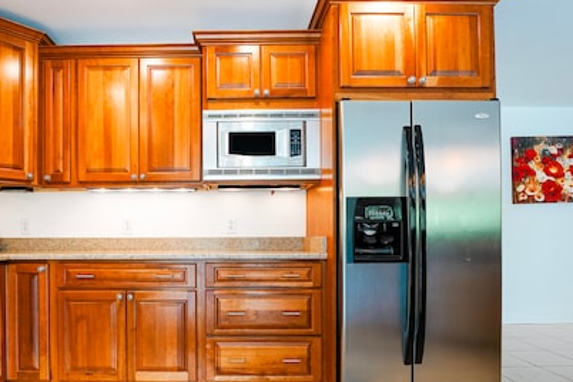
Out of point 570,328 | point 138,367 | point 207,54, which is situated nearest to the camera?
point 138,367

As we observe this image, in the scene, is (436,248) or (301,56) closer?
(436,248)

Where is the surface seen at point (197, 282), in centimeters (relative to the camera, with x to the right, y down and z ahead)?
(-59, 61, 255)

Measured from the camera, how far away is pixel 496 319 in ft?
8.28

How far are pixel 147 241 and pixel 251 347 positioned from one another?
49.2 inches

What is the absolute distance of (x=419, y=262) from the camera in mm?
2424

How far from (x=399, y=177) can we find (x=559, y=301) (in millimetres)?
3857

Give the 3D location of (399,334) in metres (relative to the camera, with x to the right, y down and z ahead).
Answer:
(0.65, 0.85, 2.41)

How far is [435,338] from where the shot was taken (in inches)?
96.3

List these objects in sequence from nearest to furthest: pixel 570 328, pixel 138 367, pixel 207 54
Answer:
pixel 138 367 < pixel 207 54 < pixel 570 328

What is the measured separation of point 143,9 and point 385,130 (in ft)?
5.79

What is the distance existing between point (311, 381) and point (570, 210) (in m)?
4.22

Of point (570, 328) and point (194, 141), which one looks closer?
point (194, 141)

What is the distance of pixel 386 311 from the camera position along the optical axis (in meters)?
2.41

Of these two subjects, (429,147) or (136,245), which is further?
(136,245)

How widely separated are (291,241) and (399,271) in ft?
3.42

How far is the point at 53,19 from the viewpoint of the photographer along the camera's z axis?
2737 millimetres

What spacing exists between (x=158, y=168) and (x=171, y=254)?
71cm

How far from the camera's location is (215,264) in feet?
8.46

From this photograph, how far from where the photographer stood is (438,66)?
2670 mm

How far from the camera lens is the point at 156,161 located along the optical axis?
2904 millimetres

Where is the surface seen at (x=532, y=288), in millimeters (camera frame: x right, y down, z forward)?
(2810, 1164, 5065)

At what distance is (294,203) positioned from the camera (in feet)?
10.9
